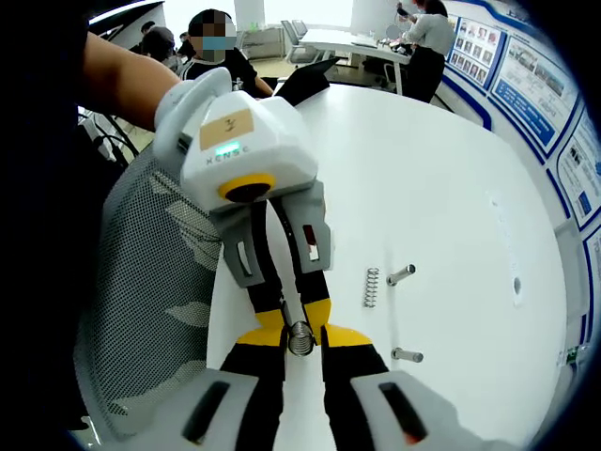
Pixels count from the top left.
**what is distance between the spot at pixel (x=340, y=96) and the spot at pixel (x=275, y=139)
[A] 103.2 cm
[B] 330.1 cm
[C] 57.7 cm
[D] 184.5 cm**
C

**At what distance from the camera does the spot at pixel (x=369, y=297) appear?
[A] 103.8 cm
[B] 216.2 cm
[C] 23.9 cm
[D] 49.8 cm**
C

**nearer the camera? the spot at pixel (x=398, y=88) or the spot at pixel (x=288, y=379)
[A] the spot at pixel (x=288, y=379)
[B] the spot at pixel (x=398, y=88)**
A

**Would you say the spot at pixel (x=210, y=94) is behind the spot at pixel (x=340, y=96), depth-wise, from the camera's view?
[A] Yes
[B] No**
B

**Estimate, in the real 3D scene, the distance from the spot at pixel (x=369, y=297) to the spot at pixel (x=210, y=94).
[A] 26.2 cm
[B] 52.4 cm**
A

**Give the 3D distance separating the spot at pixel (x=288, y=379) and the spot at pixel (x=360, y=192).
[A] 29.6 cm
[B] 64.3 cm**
A

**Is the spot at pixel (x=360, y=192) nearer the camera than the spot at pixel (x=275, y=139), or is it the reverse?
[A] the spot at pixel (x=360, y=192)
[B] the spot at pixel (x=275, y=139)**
B

